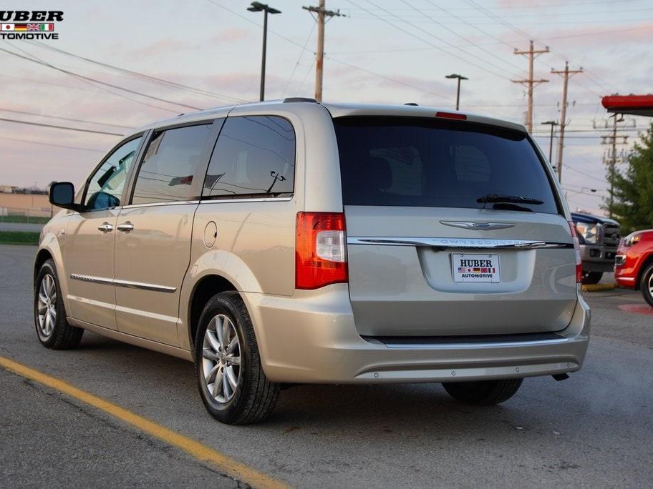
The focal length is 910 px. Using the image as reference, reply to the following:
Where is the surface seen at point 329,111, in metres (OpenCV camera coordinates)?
(0.02, -0.75, 5.12)

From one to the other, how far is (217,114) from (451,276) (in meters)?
2.02

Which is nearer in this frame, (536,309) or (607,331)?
(536,309)

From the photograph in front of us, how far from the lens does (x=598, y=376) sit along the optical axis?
7.31 metres

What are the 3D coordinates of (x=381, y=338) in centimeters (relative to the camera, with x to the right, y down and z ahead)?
(29, 50, 480)

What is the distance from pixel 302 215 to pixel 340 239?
25 centimetres

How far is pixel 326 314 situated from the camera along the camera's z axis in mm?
4668

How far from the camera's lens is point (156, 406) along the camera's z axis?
18.8ft

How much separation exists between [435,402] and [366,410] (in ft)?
1.98

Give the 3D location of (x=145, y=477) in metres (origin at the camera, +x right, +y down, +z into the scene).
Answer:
(-0.83, 1.08, 4.20)

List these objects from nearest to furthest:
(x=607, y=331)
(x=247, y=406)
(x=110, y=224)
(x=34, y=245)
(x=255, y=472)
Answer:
(x=255, y=472) < (x=247, y=406) < (x=110, y=224) < (x=607, y=331) < (x=34, y=245)

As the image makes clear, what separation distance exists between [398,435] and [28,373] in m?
2.93

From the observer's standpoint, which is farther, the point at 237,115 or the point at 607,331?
the point at 607,331

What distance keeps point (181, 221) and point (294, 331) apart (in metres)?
1.43

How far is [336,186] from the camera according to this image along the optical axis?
4840 mm

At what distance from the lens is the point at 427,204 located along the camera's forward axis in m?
5.01

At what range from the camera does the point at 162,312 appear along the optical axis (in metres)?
6.03

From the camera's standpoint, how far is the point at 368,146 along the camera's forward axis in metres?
5.06

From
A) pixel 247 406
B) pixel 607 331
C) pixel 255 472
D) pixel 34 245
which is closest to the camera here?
pixel 255 472

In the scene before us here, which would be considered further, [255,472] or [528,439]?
[528,439]

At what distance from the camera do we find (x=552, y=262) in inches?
209

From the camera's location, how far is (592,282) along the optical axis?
18.2m

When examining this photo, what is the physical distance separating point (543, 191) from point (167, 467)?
9.14ft
